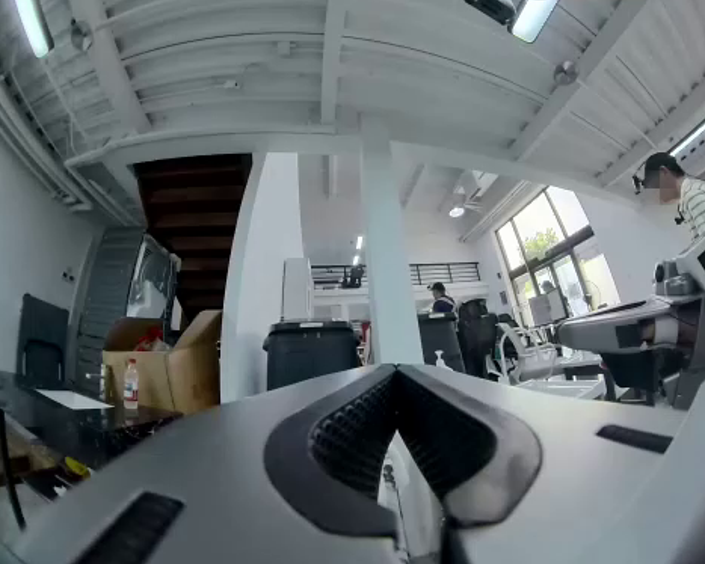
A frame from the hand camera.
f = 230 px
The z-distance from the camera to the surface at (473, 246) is 7.62 meters.
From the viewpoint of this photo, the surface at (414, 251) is 7.35 meters away.
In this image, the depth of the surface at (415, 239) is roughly 7.40 meters.
